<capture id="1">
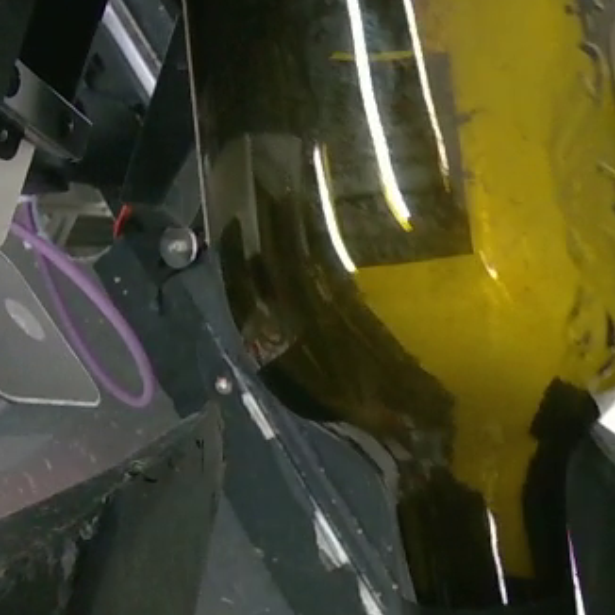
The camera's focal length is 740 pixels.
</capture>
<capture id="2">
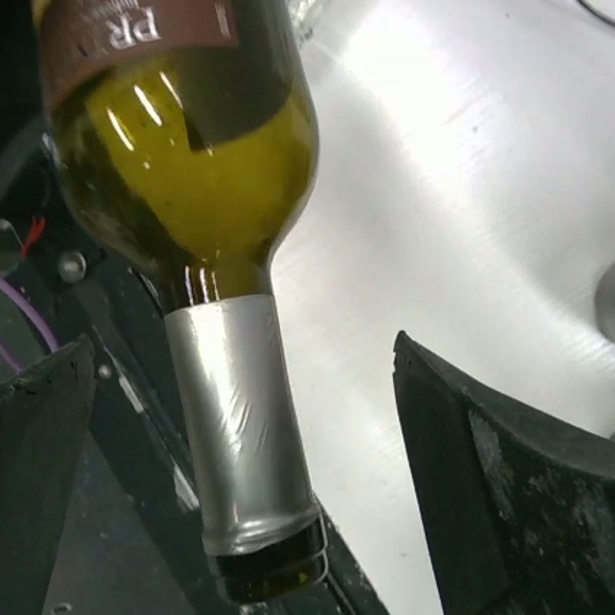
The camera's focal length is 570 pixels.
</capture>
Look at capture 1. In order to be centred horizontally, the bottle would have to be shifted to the left.
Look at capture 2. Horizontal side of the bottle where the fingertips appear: right
